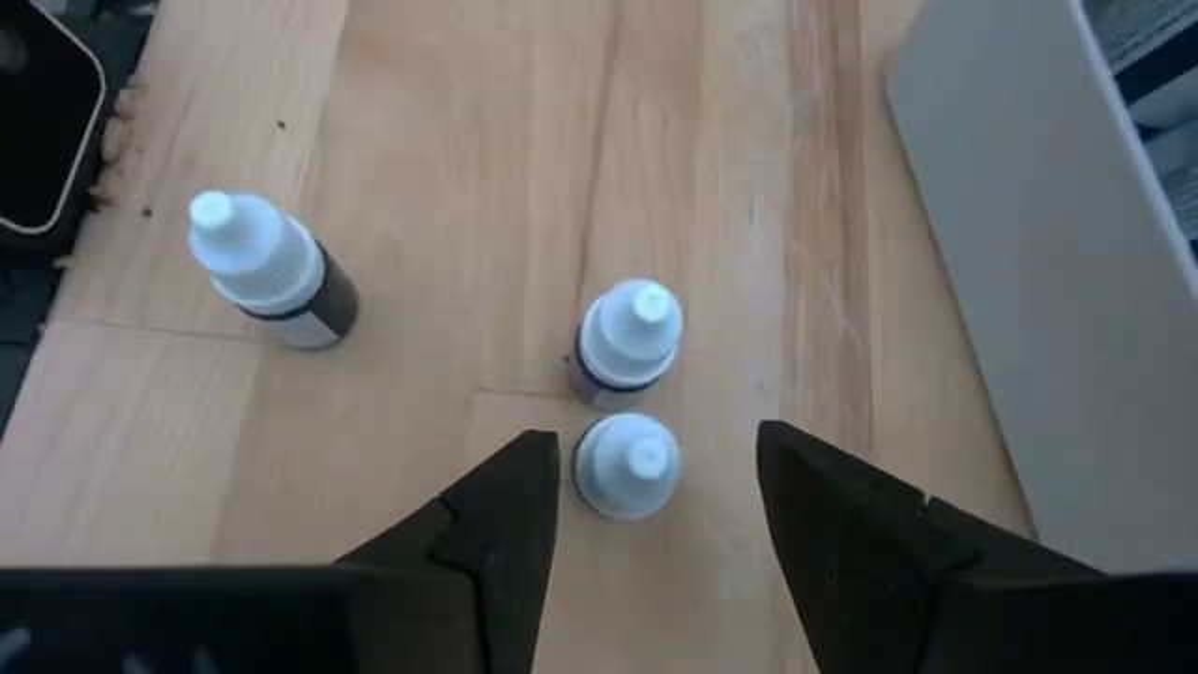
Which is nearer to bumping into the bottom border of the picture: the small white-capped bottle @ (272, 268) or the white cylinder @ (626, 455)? the white cylinder
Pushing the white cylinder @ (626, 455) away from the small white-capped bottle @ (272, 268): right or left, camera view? right
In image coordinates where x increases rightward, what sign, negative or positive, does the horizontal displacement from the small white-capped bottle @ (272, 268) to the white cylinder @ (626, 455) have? positive
